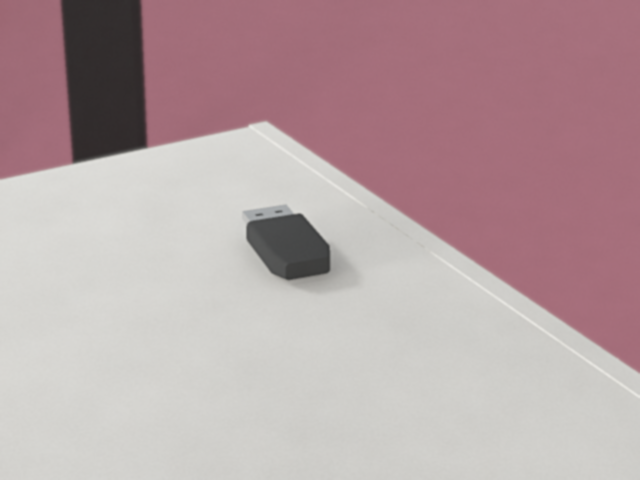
Depth to point 288,234, please. (Unit: meters)
0.356 meters.
How far from the camera would you say the plug near 287,242 is in meters?
0.351 meters.
Say how far point 401,197 is from the plug near 287,242. (Unit: meters)
2.613 meters.
